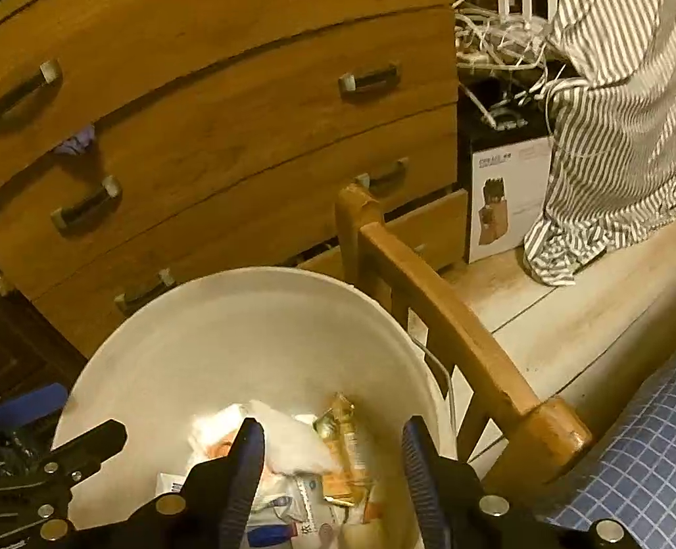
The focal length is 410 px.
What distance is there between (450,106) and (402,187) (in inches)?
6.56

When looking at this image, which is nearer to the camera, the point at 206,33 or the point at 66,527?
the point at 66,527

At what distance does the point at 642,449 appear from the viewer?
0.556ft

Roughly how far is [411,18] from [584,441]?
56.1 centimetres

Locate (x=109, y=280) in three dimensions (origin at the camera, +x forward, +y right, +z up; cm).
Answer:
(51.8, -32.7, 0.0)

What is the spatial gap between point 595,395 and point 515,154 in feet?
1.635

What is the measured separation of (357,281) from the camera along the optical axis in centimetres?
32.3

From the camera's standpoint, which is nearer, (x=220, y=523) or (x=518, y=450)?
(x=220, y=523)

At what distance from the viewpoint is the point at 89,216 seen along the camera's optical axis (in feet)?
1.471

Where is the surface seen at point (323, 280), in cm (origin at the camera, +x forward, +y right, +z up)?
(24.4, -0.8, -0.4)

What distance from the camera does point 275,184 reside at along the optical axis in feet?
1.873

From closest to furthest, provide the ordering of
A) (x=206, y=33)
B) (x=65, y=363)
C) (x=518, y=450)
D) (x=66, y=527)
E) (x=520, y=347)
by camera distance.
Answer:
(x=66, y=527), (x=518, y=450), (x=206, y=33), (x=65, y=363), (x=520, y=347)

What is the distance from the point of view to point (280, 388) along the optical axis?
1.041 feet

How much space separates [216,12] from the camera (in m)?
0.377

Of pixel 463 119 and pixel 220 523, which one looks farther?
pixel 463 119

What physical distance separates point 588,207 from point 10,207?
1120mm

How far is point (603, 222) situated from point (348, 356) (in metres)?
0.926

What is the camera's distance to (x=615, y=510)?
146 mm

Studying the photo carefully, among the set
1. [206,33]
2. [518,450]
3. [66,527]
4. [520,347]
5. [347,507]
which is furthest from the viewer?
[520,347]

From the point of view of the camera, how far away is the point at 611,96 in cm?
66.9

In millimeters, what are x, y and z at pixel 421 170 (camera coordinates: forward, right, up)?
(687, 145, 184)

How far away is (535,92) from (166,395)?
793 mm

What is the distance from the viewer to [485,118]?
2.202 ft
